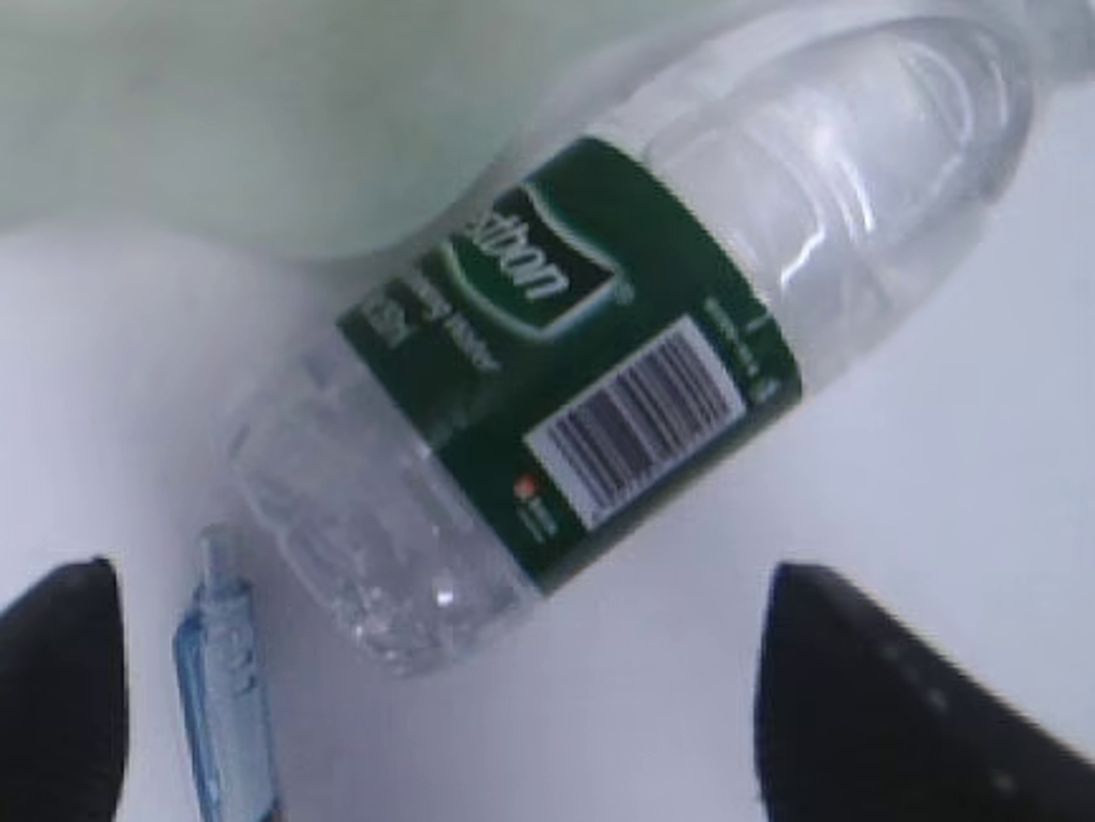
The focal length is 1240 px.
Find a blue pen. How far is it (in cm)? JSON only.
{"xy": [218, 653], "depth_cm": 23.2}
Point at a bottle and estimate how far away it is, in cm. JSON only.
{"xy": [775, 201], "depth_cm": 19.1}
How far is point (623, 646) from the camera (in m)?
0.250
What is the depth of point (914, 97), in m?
0.197
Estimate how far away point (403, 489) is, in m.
0.186
